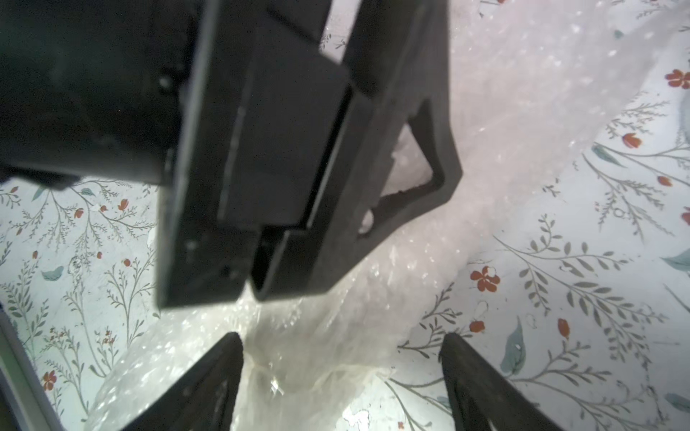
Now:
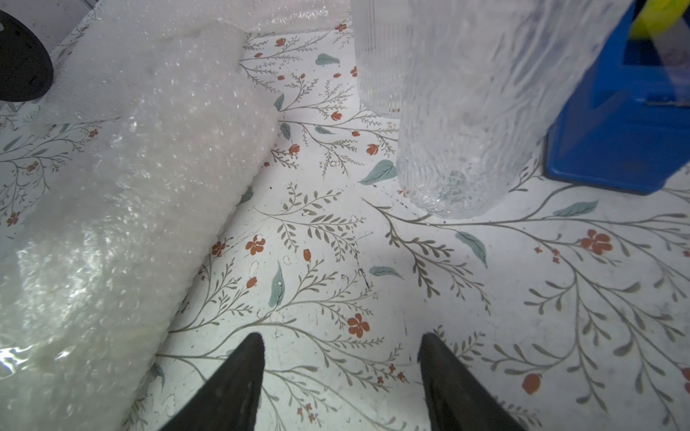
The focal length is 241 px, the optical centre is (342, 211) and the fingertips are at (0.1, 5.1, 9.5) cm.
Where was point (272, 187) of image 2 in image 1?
[516, 210]
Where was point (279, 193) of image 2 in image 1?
[525, 222]
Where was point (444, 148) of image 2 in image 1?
out of view
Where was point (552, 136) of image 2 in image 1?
out of view
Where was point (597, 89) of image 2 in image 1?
out of view
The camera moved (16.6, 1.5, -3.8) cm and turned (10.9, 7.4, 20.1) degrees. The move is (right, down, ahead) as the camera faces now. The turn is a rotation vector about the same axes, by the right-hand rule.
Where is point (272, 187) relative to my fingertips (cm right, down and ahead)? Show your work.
Match in image 1: (516, 210)
Lens distortion: small
With the camera's turn undone = (516, 210) rotated by (-10.9, -7.4, -20.1) degrees = (470, 203)
Parallax in x = 470 - 272 = 198 px
Pixels from centre = 470 - 342 = 128 px
Depth = (focal length · move right - pixels from centre · move ahead) / parallax = (241 · 16.6 - 128 · (-3.8)) / 198 = (4000.6 - (-486.4)) / 198 = 4487 / 198 = 22.7 cm
Right of the camera ≈ -6.6 cm
Down from the camera ≈ -2.1 cm
Offset = (right, down, depth) - fingertips = (-6.6, -2.1, 22.7) - (0.1, 5.1, 9.5) = (-6.7, -7.2, 13.2) cm
Between the fingers? no
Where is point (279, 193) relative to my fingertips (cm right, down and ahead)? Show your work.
Match in image 1: (525, 222)
Lens distortion: small
With the camera's turn undone = (525, 222) rotated by (-10.9, -7.4, -20.1) degrees = (482, 211)
Parallax in x = 482 - 279 = 203 px
Pixels from centre = 482 - 342 = 140 px
Depth = (focal length · move right - pixels from centre · move ahead) / parallax = (241 · 16.6 - 140 · (-3.8)) / 203 = (4000.6 - (-532)) / 203 = 4532.6 / 203 = 22.3 cm
Right of the camera = (x - centre x) · depth / focal length = (279 - 342) · 22.3 / 241 = -5.8 cm
Down from the camera = (y - centre y) · depth / focal length = (193 - 211) · 22.3 / 241 = -1.7 cm
Offset = (right, down, depth) - fingertips = (-5.8, -1.7, 22.3) - (0.1, 5.1, 9.5) = (-5.9, -6.8, 12.8) cm
Between the fingers? no
